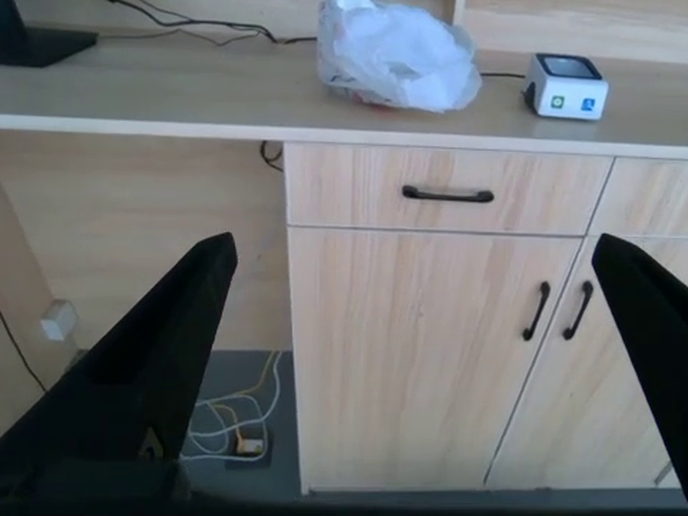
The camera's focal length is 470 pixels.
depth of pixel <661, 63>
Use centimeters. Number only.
100.6
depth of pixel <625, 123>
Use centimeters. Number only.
67.6
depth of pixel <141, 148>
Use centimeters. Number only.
114.2
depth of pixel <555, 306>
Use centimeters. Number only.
78.7
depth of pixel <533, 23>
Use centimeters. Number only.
96.6
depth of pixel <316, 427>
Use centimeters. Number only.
99.9
